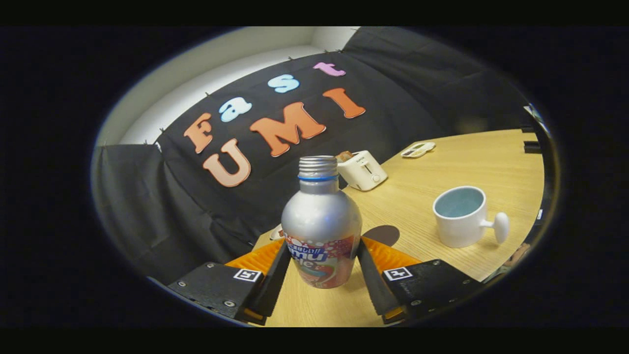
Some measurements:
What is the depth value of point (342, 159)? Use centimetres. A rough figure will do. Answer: 55
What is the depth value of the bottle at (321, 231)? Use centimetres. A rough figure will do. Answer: 9
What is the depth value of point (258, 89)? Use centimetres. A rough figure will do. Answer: 65
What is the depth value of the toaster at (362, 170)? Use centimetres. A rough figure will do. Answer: 50
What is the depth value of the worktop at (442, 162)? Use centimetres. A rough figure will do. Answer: 34
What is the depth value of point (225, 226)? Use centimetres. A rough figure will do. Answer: 76
